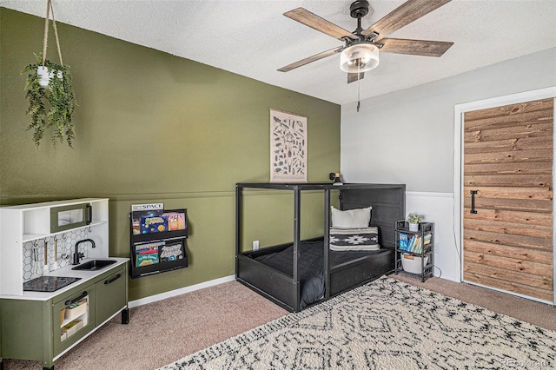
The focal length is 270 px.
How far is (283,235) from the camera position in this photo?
11.9 ft

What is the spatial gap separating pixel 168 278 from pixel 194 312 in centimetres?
49

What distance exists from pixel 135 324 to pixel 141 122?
1735 millimetres

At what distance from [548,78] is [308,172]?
2641mm

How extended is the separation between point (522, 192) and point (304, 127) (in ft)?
8.28

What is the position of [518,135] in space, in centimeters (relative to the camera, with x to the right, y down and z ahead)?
(239, -50, 269)

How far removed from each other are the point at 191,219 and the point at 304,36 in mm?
2038

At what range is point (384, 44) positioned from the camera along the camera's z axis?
6.14 feet

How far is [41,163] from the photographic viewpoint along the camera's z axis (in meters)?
2.06

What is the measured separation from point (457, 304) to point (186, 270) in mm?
2624

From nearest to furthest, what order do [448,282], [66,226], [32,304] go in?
1. [32,304]
2. [66,226]
3. [448,282]

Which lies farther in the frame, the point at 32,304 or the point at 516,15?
the point at 516,15

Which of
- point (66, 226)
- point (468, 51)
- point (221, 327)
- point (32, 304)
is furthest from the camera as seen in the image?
point (468, 51)

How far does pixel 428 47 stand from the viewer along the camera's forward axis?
1879 millimetres

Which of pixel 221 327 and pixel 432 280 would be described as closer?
pixel 221 327

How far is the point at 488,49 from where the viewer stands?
2488mm

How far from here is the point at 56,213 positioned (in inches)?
69.3

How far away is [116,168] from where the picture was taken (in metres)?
2.40

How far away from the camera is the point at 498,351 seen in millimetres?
1808

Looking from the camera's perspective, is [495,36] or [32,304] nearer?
[32,304]

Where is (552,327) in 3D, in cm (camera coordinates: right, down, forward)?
(218, 113, 214)

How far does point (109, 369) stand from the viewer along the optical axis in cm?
166

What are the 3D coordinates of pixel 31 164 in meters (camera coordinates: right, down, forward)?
(-1.85, -0.15, 2.03)
